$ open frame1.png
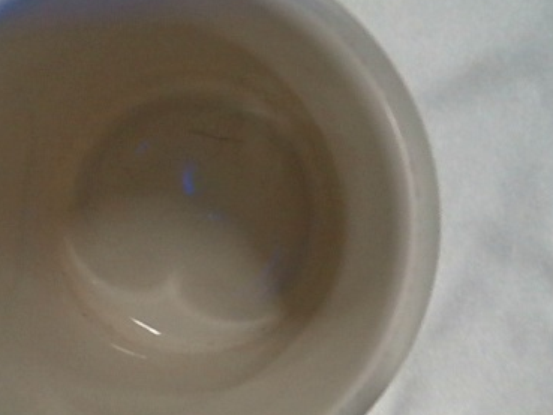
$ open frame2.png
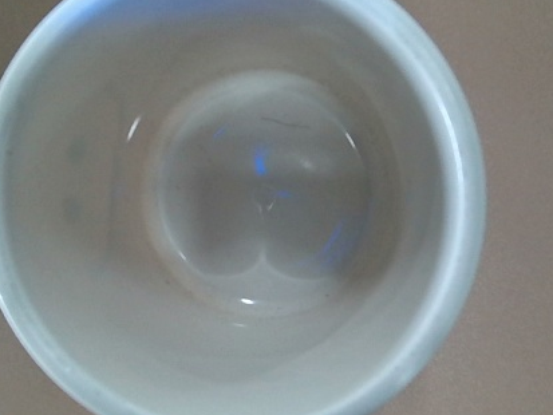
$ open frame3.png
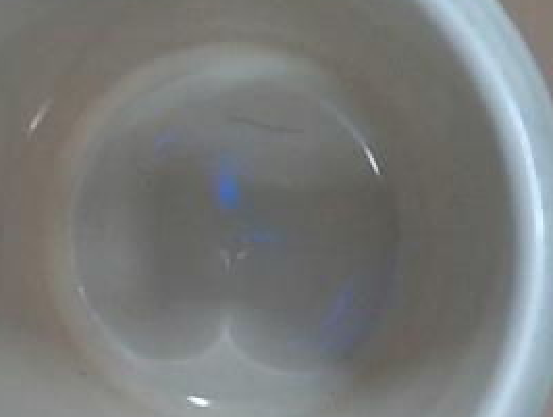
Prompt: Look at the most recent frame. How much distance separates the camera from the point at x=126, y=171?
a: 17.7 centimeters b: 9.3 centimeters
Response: a

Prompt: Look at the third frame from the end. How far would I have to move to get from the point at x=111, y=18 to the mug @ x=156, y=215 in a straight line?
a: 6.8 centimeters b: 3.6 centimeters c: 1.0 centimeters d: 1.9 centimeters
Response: a

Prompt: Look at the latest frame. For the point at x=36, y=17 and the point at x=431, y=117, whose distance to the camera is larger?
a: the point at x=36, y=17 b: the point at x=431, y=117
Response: b

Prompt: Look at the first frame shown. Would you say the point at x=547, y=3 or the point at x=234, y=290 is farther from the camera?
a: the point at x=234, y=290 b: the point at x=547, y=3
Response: b

